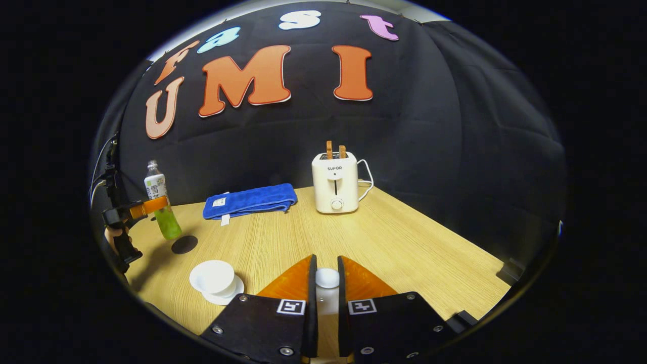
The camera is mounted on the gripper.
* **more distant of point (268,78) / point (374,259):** point (268,78)
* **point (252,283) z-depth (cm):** 21.2
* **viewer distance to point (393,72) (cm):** 50.5
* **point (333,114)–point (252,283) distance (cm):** 65.1
